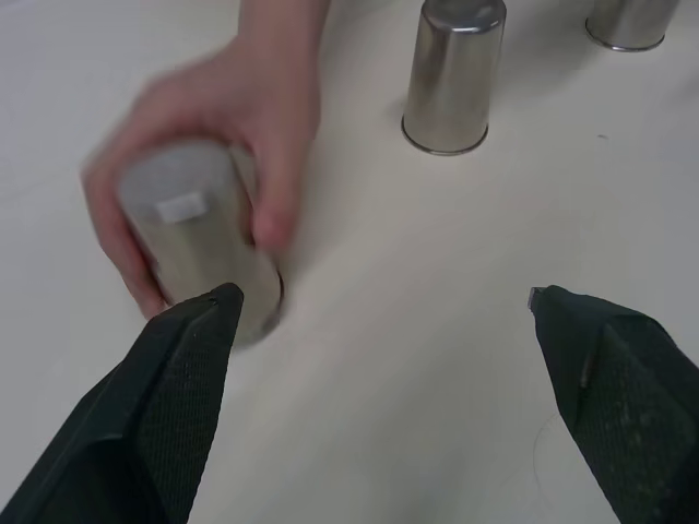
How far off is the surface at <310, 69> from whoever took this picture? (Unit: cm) 20.1 cm
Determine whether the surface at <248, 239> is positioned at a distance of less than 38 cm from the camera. yes
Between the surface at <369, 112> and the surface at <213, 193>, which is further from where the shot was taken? the surface at <369, 112>
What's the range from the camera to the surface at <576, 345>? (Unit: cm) 8.0 cm
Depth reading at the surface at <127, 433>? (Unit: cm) 5.6 cm
